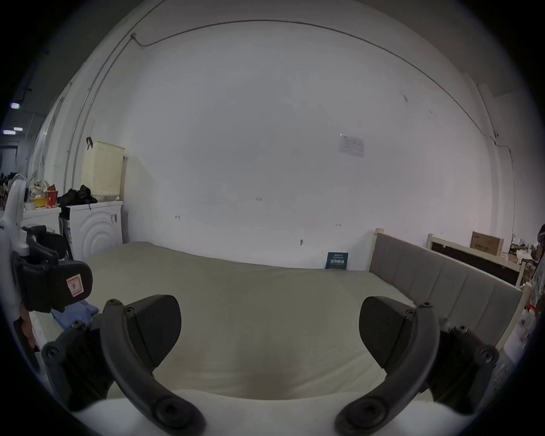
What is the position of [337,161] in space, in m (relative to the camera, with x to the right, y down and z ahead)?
(0.492, -0.424, 1.102)

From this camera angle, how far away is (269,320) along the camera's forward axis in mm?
549

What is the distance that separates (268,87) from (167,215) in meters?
1.332

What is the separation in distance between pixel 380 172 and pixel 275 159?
34.45 inches

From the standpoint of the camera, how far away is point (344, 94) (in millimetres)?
1028

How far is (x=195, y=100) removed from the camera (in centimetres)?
102.7

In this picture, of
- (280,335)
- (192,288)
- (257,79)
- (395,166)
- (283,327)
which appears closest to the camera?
(280,335)

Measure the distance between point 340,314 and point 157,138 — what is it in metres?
1.785

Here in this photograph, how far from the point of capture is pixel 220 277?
85.8 cm

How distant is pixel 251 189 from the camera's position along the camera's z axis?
1122mm

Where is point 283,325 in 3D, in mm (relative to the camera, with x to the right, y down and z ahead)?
(43, 408, 526)

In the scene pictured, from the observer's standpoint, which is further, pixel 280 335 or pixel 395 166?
pixel 395 166

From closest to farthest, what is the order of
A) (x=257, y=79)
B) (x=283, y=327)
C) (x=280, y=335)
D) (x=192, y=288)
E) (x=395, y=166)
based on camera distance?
(x=280, y=335)
(x=283, y=327)
(x=192, y=288)
(x=257, y=79)
(x=395, y=166)

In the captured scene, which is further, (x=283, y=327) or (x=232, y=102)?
(x=232, y=102)

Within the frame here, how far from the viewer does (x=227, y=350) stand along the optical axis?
374 mm

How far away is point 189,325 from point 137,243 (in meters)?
1.080

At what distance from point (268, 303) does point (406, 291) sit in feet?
2.507

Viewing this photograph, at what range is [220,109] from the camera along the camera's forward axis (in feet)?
3.428

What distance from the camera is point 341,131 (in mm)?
1074

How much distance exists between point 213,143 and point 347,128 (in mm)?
1055

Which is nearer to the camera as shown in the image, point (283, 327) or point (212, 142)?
point (283, 327)

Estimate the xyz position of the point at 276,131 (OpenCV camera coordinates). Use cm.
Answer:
(3.0, -63.5, 107.4)

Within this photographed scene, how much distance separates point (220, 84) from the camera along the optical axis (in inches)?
39.86
